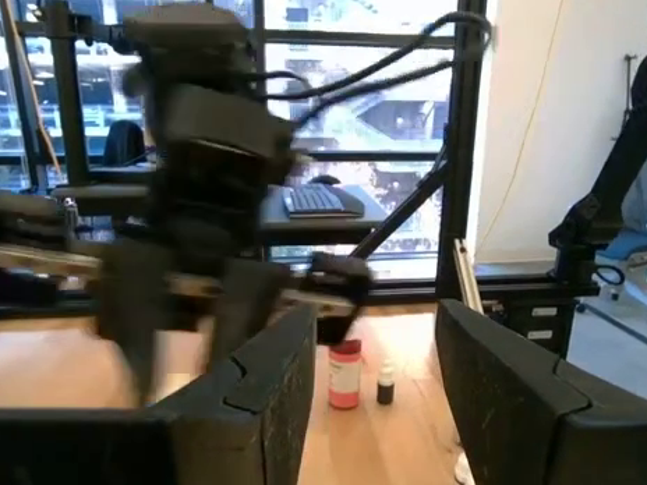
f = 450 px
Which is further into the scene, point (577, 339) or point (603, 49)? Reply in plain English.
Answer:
Between point (577, 339) and point (603, 49), the more distant from the lens is point (603, 49).
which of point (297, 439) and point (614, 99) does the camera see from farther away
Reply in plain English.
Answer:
Comparing how far point (297, 439) and point (614, 99) are from the camera, the farther is point (614, 99).
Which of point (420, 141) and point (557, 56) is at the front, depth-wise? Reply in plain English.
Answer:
Comparing point (420, 141) with point (557, 56), the nearer to the camera is point (557, 56).
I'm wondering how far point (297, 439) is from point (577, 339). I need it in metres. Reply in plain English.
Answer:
From point (577, 339) to point (297, 439) it is 2.76 m.
